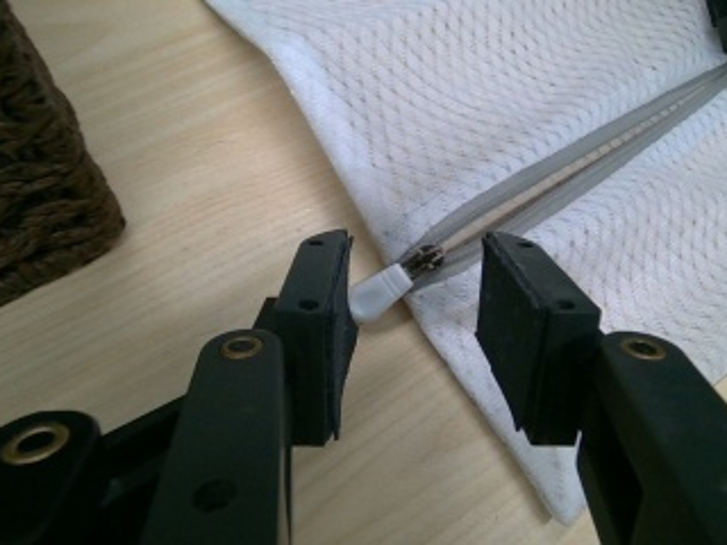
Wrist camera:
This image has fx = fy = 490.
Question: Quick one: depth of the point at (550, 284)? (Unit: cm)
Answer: 8.3 cm

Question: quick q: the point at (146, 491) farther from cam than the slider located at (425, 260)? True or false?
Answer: false

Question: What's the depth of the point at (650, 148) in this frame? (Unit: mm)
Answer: 179 mm

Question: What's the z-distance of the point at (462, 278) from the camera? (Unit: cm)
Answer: 13.8 cm

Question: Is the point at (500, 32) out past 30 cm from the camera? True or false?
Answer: false

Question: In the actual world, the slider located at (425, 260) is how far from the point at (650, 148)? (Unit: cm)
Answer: 10.9 cm

